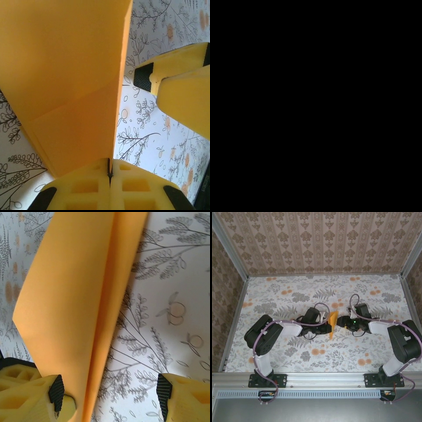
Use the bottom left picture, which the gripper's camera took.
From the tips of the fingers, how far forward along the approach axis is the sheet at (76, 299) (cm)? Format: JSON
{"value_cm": 2.5}
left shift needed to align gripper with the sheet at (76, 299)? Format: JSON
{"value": true}
